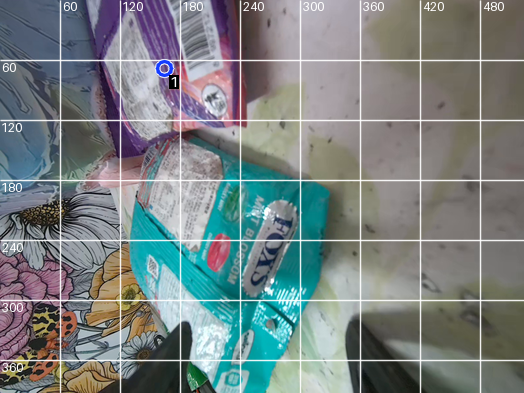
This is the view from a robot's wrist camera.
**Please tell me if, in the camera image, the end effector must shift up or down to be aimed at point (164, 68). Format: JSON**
{"estimate": "up"}

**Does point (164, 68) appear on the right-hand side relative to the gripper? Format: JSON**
{"estimate": false}

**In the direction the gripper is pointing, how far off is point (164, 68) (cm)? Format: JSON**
{"estimate_cm": 5.2}

